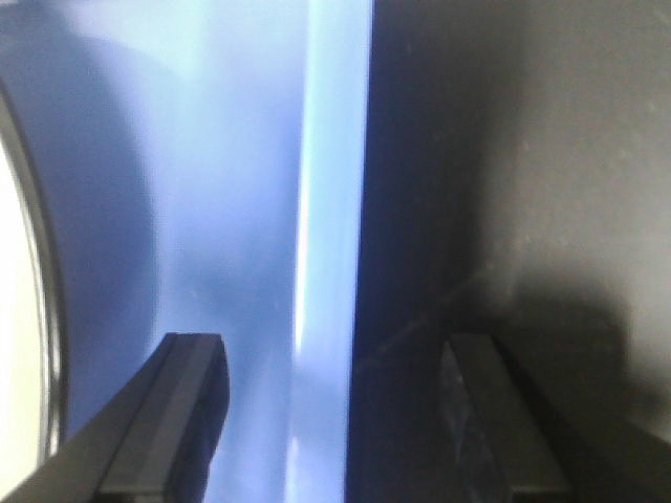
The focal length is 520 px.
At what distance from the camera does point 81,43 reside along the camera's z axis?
17.8 cm

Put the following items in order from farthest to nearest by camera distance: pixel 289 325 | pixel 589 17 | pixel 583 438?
pixel 289 325 → pixel 589 17 → pixel 583 438

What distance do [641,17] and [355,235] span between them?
0.083m

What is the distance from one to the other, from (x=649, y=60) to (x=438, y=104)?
0.048 metres

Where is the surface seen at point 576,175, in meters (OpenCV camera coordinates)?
(0.057, -0.014, 0.125)

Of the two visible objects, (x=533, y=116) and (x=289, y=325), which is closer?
(x=533, y=116)

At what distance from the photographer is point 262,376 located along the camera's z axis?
163 mm

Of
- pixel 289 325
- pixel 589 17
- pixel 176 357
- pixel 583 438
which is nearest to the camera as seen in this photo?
pixel 583 438

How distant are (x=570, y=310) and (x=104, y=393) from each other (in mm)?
139

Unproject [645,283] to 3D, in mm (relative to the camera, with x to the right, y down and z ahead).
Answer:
(70, 11, 119)

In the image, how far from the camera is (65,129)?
0.178 metres

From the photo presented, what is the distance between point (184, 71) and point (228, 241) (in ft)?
0.190

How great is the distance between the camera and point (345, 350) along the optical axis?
4.23 inches

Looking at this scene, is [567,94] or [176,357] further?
[567,94]

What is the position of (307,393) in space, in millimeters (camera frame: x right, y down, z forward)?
(-6, 33, 108)

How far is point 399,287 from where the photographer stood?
0.142 m

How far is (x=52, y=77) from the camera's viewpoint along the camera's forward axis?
0.179 m

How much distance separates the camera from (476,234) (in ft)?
0.434

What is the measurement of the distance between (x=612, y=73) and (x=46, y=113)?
172 mm

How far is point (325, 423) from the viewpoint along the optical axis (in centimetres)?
10.7

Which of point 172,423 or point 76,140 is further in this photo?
point 76,140

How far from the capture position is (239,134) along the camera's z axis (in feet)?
0.543

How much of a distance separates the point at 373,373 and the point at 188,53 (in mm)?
116
